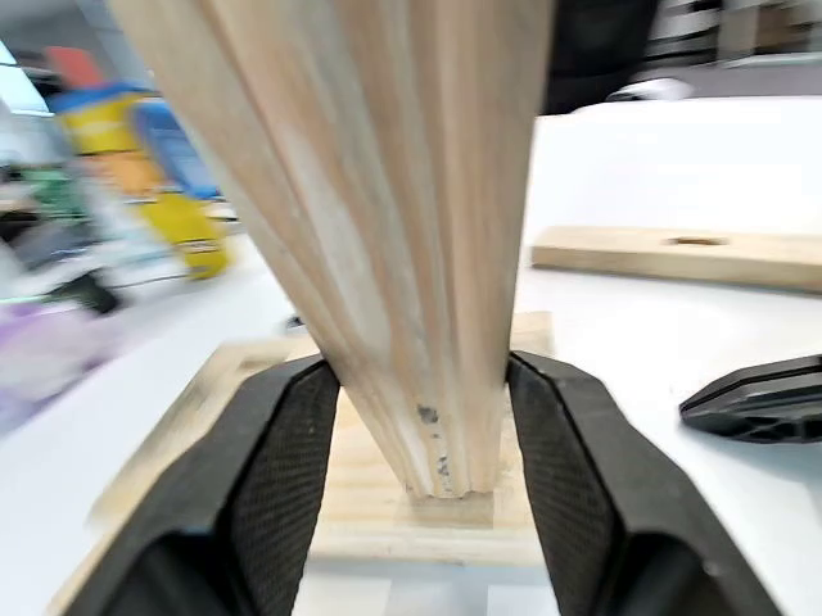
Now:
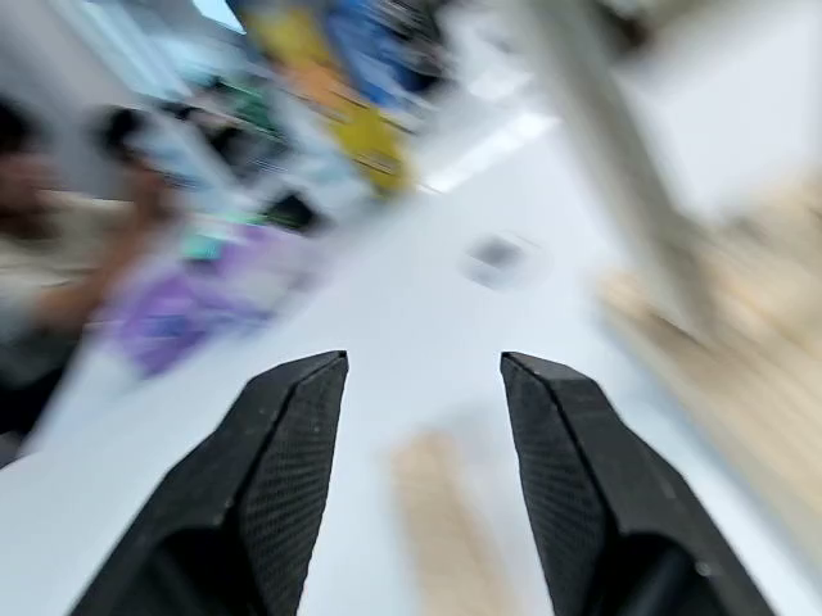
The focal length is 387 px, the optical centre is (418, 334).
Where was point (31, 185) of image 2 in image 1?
out of view
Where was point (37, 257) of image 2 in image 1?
out of view
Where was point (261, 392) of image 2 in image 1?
on the gripper
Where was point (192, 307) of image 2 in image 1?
out of view
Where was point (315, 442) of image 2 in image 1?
on the gripper
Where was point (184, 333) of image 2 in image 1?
out of view
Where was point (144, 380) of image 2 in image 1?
out of view
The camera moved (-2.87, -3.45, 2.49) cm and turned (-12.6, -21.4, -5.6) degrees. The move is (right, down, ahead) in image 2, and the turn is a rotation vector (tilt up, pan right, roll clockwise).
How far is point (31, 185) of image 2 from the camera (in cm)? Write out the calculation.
Same point in image 1: out of view, so can't triangulate
Depth ≈ 82.2 cm
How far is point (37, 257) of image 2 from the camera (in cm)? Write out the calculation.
Same point in image 1: out of view, so can't triangulate
Depth ≈ 83.5 cm
